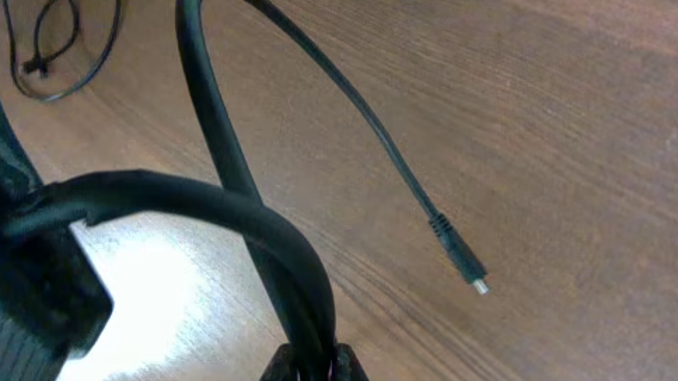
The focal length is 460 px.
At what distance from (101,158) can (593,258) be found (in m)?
0.51

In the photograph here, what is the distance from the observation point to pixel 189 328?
0.43m

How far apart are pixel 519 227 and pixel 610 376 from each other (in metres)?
0.11

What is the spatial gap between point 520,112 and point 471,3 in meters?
0.10

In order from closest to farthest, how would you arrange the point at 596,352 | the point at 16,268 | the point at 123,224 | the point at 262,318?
the point at 16,268 < the point at 596,352 < the point at 262,318 < the point at 123,224

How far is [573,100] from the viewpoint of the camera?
33.8 centimetres

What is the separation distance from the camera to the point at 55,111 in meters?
0.58

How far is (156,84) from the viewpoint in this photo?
1.679 ft

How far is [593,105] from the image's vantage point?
0.33 m

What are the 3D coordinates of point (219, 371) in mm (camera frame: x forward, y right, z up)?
(410, -112, -169)

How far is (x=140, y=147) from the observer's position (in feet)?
1.65

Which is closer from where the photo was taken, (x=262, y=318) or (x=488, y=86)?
(x=488, y=86)

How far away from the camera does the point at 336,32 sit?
1.404 ft

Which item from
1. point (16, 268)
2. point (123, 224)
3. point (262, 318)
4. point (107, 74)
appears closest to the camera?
point (16, 268)

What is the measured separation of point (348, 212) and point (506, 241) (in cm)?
12.8

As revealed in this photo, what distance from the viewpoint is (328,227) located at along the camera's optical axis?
39.4 cm

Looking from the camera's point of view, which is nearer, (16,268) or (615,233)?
(16,268)

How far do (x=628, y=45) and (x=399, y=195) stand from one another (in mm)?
190

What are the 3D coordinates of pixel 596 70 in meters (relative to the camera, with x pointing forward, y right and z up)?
(0.336, 0.182, 0.085)

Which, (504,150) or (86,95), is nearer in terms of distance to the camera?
(504,150)

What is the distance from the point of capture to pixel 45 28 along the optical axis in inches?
24.47

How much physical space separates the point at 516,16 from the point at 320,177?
0.20m

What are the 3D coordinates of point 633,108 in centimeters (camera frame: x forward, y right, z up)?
(32.2, 20.0, 5.5)
